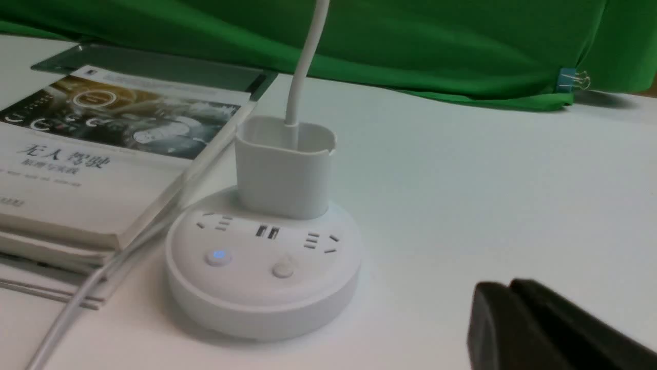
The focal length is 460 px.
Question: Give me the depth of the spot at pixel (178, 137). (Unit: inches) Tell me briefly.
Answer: The camera sees the spot at pixel (178, 137) at a depth of 16.0 inches.

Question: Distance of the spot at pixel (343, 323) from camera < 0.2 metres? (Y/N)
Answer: N

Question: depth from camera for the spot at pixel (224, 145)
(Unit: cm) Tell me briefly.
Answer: The estimated depth of the spot at pixel (224, 145) from the camera is 42.4 centimetres.

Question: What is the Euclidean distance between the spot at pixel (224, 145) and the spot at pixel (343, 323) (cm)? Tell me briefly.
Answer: From the spot at pixel (224, 145) to the spot at pixel (343, 323) it is 20.6 centimetres.

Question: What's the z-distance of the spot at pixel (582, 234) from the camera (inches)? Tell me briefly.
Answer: The depth of the spot at pixel (582, 234) is 16.1 inches.

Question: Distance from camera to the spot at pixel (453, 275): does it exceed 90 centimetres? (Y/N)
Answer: N

